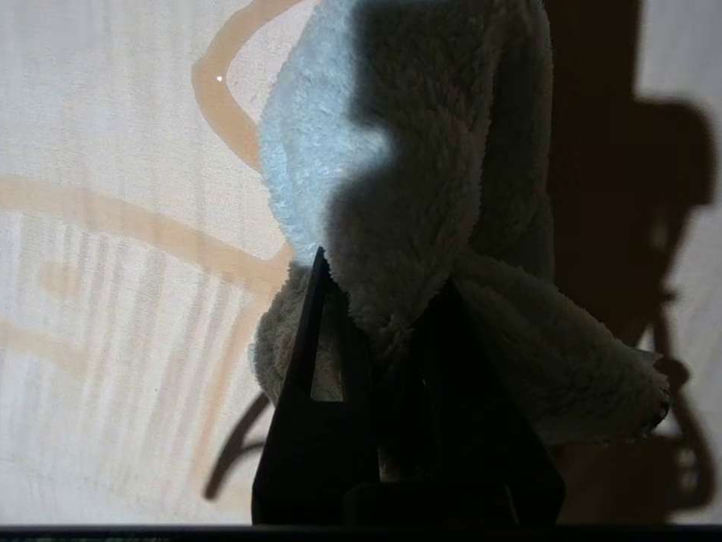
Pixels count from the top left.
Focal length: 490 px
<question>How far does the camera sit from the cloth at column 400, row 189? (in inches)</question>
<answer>roughly 3.8 inches</answer>
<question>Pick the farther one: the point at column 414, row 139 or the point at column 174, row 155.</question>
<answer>the point at column 174, row 155</answer>
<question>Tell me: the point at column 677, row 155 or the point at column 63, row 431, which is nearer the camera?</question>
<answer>the point at column 677, row 155</answer>
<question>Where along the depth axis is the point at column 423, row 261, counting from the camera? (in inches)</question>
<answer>roughly 3.8 inches</answer>
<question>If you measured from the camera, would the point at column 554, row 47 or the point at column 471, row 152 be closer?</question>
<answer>the point at column 471, row 152</answer>
